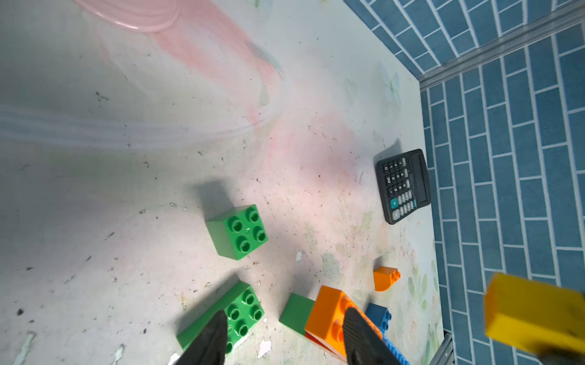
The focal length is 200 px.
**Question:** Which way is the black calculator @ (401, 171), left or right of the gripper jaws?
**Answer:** right

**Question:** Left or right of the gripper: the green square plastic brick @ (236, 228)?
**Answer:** left

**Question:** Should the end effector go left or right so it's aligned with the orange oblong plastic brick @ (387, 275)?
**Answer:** right

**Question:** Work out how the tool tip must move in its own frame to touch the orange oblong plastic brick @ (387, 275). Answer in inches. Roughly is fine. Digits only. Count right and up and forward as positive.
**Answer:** [7, -7, 7]

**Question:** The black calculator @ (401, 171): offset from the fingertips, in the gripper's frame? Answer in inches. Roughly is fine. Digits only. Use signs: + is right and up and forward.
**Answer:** [9, -2, 13]

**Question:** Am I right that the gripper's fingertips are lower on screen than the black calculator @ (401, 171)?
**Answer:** yes

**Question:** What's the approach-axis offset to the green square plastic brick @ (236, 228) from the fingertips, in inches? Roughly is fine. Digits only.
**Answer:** 3

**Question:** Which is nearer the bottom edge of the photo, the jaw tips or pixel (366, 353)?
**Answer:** pixel (366, 353)

